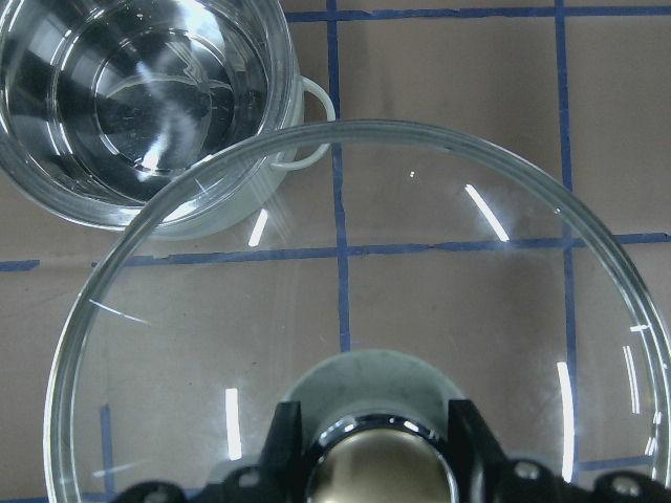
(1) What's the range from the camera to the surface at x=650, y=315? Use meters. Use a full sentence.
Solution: The range from the camera to the surface at x=650, y=315 is 0.207m.
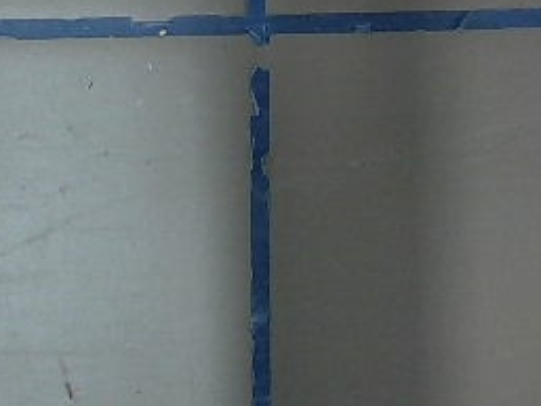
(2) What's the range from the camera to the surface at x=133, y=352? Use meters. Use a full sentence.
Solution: The range from the camera to the surface at x=133, y=352 is 0.535m.
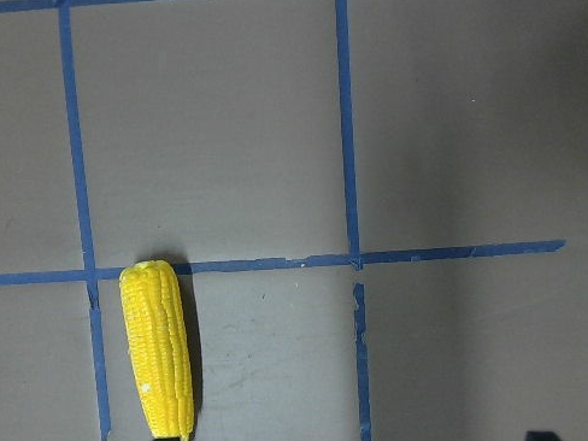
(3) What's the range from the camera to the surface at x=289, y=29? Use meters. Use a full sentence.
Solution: The range from the camera to the surface at x=289, y=29 is 0.495m.
